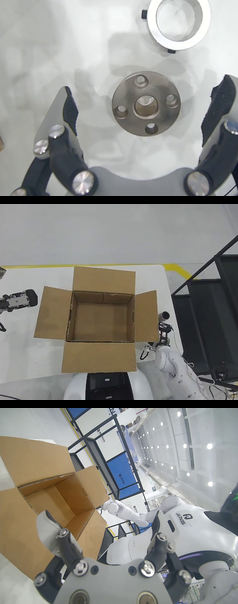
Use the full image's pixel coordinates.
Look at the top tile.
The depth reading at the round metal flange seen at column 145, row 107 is 0.124 metres.
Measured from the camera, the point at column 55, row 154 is 0.080 metres away.
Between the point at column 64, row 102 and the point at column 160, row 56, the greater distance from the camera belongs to the point at column 160, row 56.
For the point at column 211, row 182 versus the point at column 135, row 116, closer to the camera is the point at column 211, row 182.
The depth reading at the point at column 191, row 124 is 0.146 metres.
